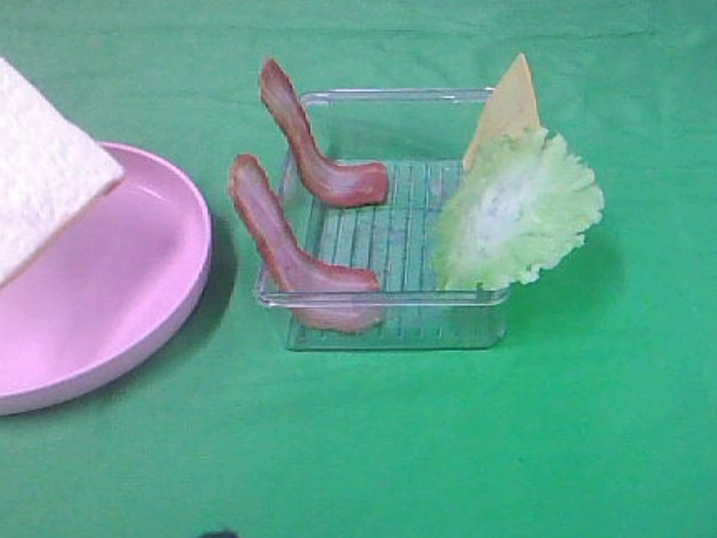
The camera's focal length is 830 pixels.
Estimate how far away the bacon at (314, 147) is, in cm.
51.1
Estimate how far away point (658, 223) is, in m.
0.524
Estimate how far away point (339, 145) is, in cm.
57.2
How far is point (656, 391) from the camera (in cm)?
43.9
